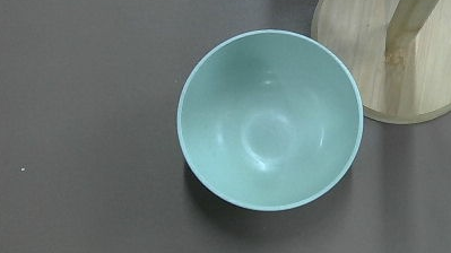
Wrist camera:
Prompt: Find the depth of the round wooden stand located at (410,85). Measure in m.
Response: about 0.435 metres

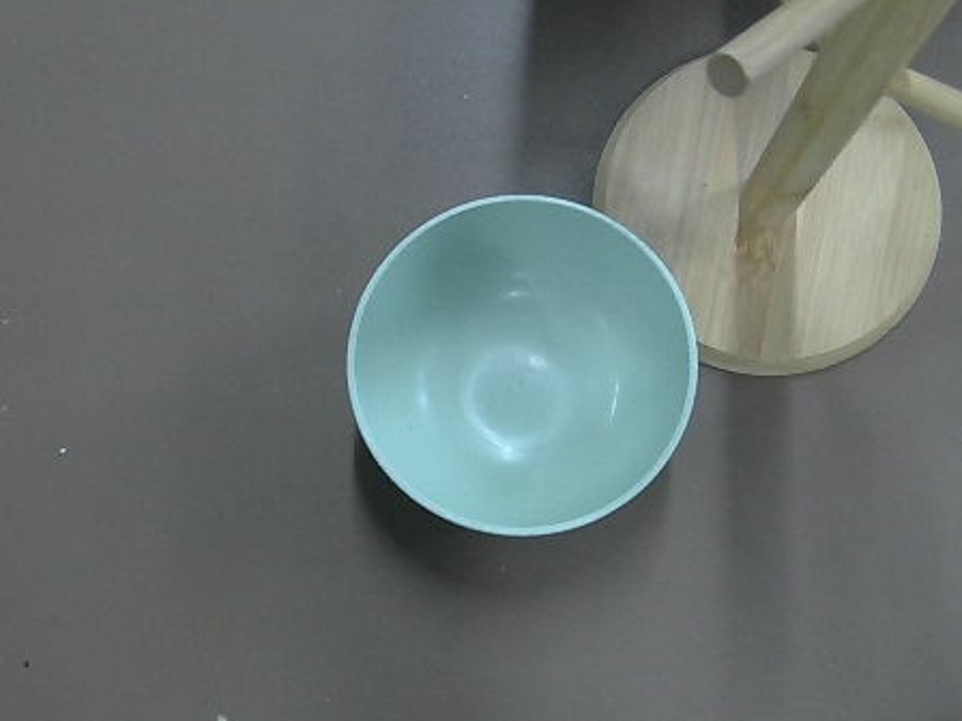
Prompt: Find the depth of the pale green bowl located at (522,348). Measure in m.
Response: about 0.435 metres

